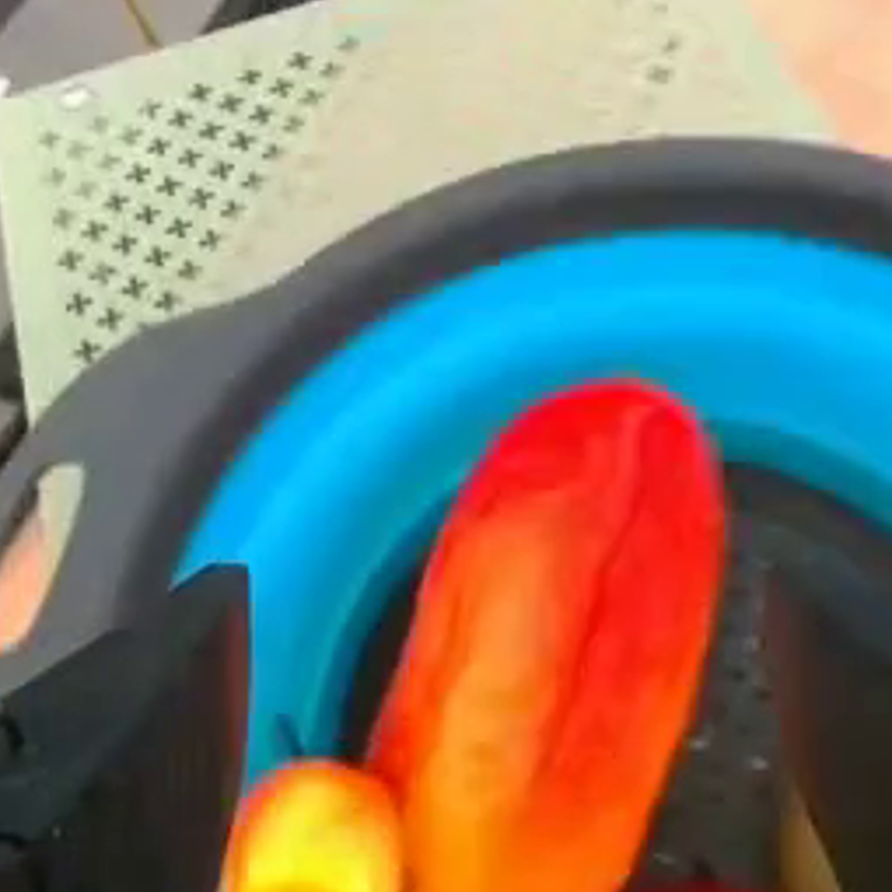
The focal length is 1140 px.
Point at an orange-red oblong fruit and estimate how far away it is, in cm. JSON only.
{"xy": [533, 722], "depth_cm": 18.5}
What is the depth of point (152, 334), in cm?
20.5
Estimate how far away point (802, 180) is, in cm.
20.5
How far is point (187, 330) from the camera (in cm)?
20.5
